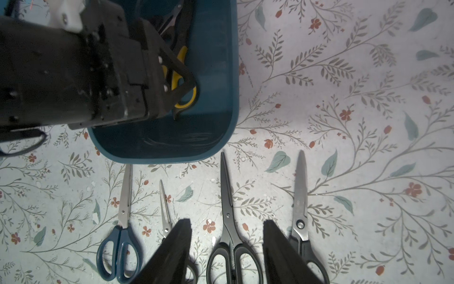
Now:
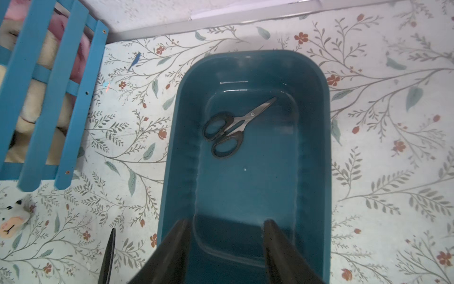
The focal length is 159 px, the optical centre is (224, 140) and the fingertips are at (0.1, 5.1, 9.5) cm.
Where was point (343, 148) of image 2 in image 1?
[267, 33]
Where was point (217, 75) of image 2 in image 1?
out of view
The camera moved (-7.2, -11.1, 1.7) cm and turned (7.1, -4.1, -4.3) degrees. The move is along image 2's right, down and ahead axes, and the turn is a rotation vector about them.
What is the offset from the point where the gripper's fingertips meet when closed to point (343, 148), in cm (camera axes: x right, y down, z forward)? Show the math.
Same point in image 1: (267, 33)
Lens distortion: small, but non-square pixels can throw off triangulation
Depth ≈ 20.4 cm
Right of the camera = (x - centre x) × depth / focal length = (343 - 224) × 20.4 / 159 = 15.3 cm
Down from the camera = (y - centre y) × depth / focal length = (148 - 140) × 20.4 / 159 = 1.0 cm
From the fingertips = (right, down, depth) - fingertips = (15.3, 1.0, 20.4) - (0.1, 5.1, 9.5) = (15.2, -4.1, 10.9) cm
Between the fingers? no
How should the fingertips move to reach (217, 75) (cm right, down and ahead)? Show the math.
Same point in image 1: out of view, so can't triangulate
Depth ≈ 22.5 cm
Right of the camera ≈ -1.0 cm
Down from the camera ≈ -8.5 cm
From the fingertips = (right, down, depth) - fingertips = (-1.0, -8.5, 22.5) - (0.1, 5.1, 9.5) = (-1.1, -13.6, 13.0) cm
Between the fingers? no
